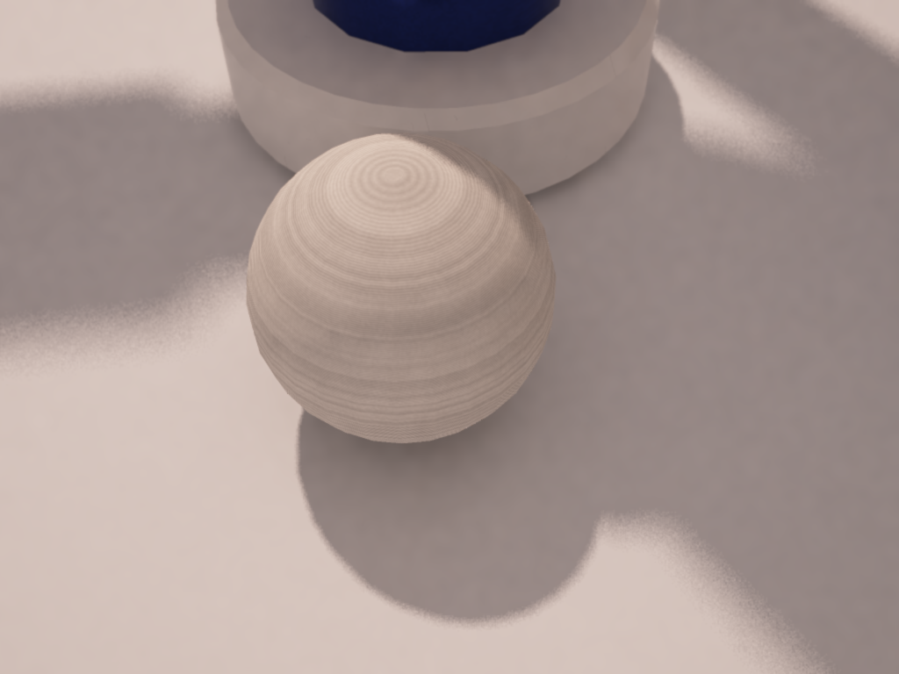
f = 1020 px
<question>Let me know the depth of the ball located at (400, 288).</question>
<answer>7.4 inches</answer>
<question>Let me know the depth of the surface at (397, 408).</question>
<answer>7.8 inches</answer>
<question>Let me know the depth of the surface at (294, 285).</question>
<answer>7.7 inches</answer>
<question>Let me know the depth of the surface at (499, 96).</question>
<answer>10.2 inches</answer>
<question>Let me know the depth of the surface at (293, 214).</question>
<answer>7.8 inches</answer>
